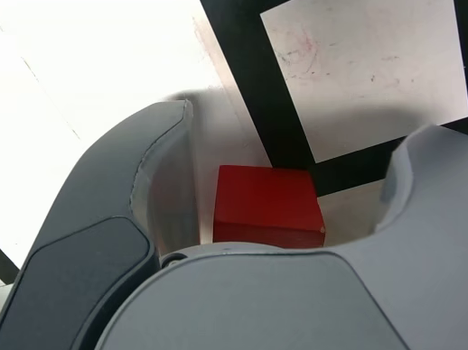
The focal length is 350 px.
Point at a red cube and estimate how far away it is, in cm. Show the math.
Pixel: (268, 207)
Edge pixels: (215, 202), (320, 211)
Span in the image = √((320 − 215)² + (211 − 202)²) = 105 px
Actual span ≈ 4.0 cm
Depth = focal length × actual span ÷ span in the image = 350 × 4.0 ÷ 105 = 13.3 cm
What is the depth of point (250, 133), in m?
0.15
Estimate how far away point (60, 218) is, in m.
0.08
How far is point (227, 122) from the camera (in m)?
0.15
